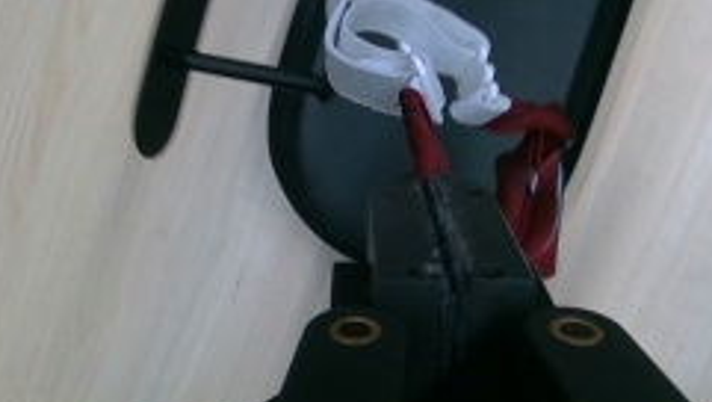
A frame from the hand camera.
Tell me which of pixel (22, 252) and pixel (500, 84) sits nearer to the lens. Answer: pixel (500, 84)
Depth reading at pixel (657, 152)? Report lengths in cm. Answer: 31.5
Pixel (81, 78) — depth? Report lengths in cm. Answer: 36.8
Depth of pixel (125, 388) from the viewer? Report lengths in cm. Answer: 36.4
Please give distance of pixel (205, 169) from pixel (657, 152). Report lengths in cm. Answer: 23.7
